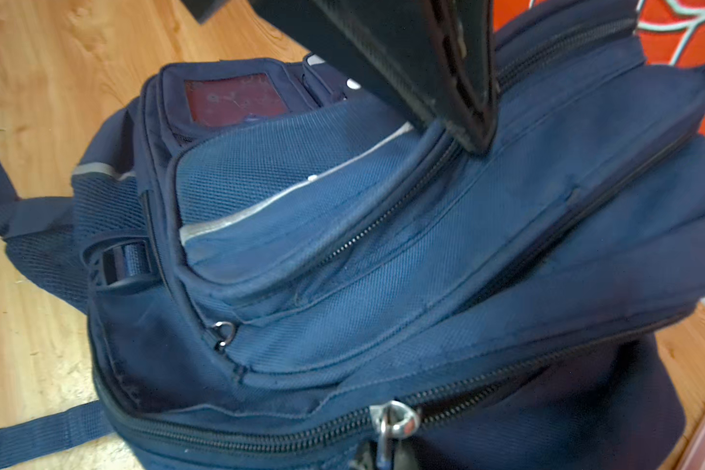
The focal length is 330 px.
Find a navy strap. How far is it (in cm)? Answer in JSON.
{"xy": [53, 433], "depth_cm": 24.0}
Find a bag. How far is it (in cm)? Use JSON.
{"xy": [305, 267], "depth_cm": 11.6}
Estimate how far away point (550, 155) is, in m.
0.11
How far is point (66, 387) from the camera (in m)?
0.25
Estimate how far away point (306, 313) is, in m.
0.12
